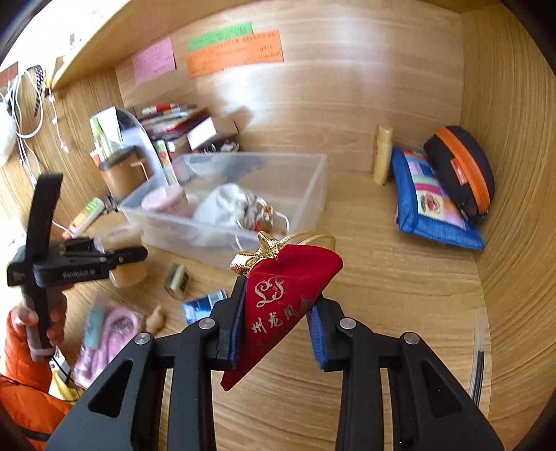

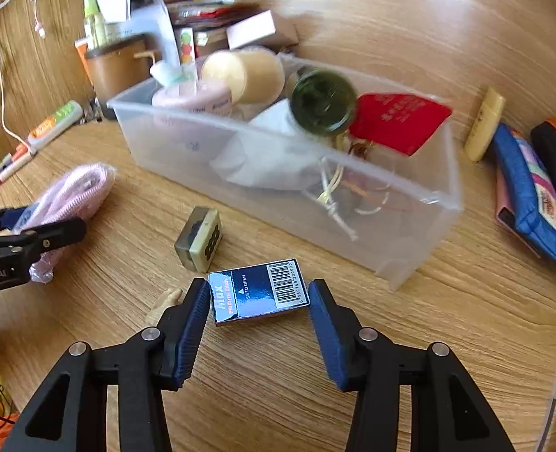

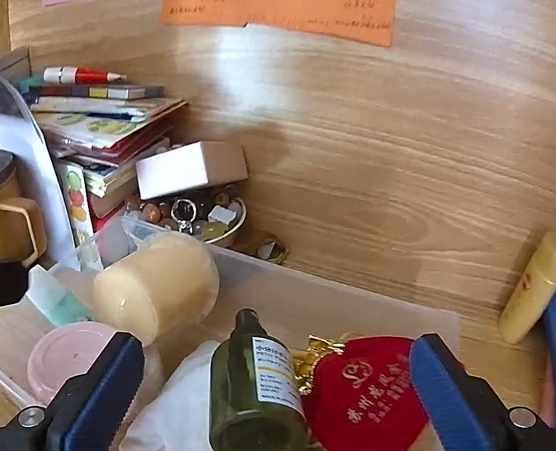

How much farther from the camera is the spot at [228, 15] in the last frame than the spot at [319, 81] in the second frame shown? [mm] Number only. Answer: 165
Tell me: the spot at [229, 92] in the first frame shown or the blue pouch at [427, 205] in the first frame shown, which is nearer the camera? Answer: blue pouch at [427, 205] in the first frame shown
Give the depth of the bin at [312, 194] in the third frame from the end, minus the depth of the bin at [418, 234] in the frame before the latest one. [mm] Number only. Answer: 100
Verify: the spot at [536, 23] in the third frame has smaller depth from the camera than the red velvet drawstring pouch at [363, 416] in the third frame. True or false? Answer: false
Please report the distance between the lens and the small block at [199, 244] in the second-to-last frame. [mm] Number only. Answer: 136
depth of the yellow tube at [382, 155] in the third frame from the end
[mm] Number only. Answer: 295
